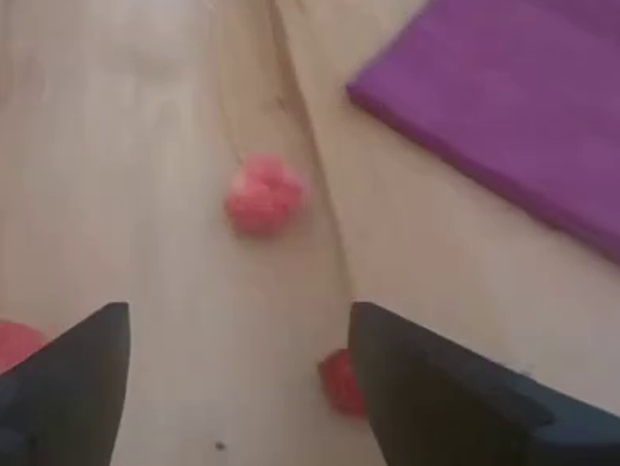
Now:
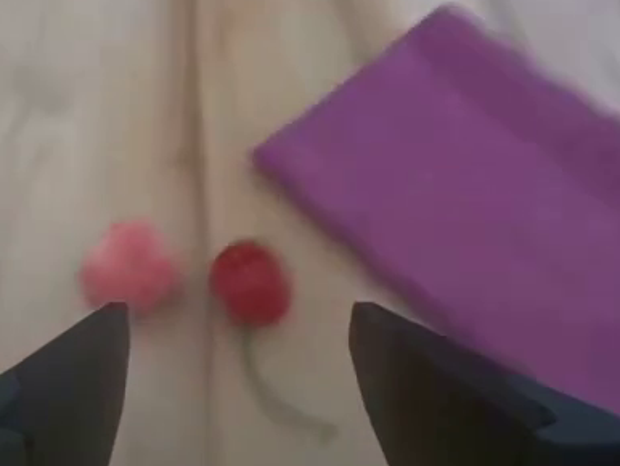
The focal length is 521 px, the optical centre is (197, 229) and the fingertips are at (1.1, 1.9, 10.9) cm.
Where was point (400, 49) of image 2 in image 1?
out of view
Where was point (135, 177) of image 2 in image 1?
[248, 122]
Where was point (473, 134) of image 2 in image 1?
[548, 40]
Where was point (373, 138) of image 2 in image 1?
[453, 59]
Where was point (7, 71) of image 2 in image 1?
[117, 52]
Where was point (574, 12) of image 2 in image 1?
out of view
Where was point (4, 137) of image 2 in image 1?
[129, 106]
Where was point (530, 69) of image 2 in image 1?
out of view
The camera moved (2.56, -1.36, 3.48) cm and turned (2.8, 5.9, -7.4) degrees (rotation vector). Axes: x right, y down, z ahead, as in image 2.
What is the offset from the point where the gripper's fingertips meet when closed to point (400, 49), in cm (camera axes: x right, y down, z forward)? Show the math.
Match in image 1: out of view, so can't triangulate
Depth ≈ 21.4 cm
Right of the camera = (x - centre x) * depth / focal length = (400 - 197) * 21.4 / 521 = 8.3 cm
Down from the camera = (y - centre y) * depth / focal length = (49 - 229) * 21.4 / 521 = -7.4 cm
Offset = (right, down, depth) - fingertips = (8.3, -7.4, 21.4) - (1.1, 1.9, 10.9) = (7.2, -9.3, 10.5) cm
Would the fingertips close on that exact spot? no
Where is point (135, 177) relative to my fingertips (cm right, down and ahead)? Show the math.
Match in image 1: (248, 122)
Lens distortion: small
Without the rotation = (248, 122) rotated by (-2.8, -5.9, 7.4) degrees = (206, 153)
Shift in x = 206 - 135 = 71 px
Pixels from centre = 206 - 197 = 9 px
Depth = (focal length * move right - pixels from centre * move ahead) / shift = (521 * 2.56 - 9 * 3.48) / 71 = (1333.76 - 31.32) / 71 = 1302.44 / 71 = 18.3 cm
Right of the camera = (x - centre x) * depth / focal length = (135 - 197) * 18.3 / 521 = -2.2 cm
Down from the camera = (y - centre y) * depth / focal length = (177 - 229) * 18.3 / 521 = -1.8 cm
Offset = (right, down, depth) - fingertips = (-2.2, -1.8, 18.3) - (1.1, 1.9, 10.9) = (-3.3, -3.7, 7.4) cm
Would the fingertips close on that exact spot? no
